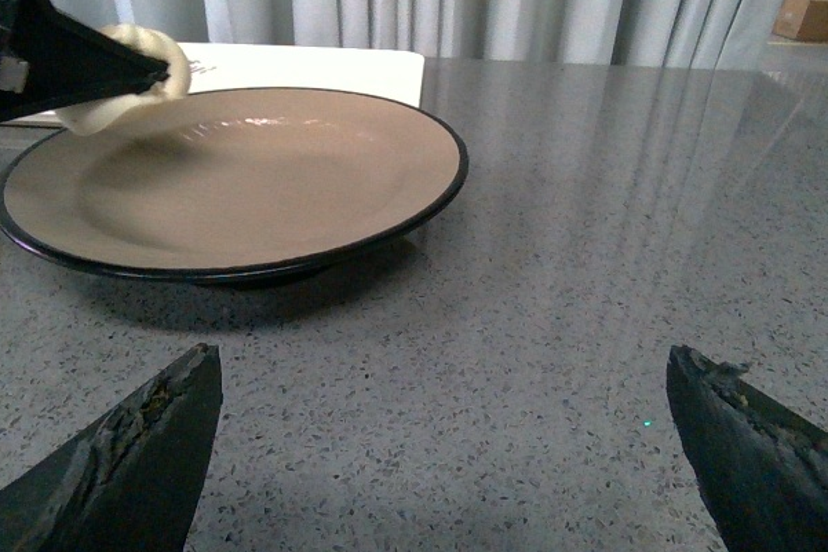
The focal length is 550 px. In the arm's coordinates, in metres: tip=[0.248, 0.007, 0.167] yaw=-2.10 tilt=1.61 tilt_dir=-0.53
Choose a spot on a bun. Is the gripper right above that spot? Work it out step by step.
Bun: at (120, 110)
Where the gripper would land: below the image
Offset right in the image: about -0.147 m
Offset up in the image: about 0.205 m
Image right, in the arm's axes = (cos(yaw), sin(yaw)) = (cos(-2.10), sin(-2.10)) = (-0.505, -0.863)
Image up, in the arm's axes = (-sin(yaw), cos(yaw)) = (0.863, -0.505)
Move = offset right * image right + offset up * image up = -0.147 * (-0.505, -0.863) + 0.205 * (0.863, -0.505) = (0.251, 0.023) m
Goal = tip + move = (0.248, 0.007) + (0.251, 0.023) = (0.499, 0.030) m
Distance to move = sqrt(0.251^2 + 0.023^2) = 0.252 m
Lined up (within 0.02 m)? 0.252 >= 0.02, so no
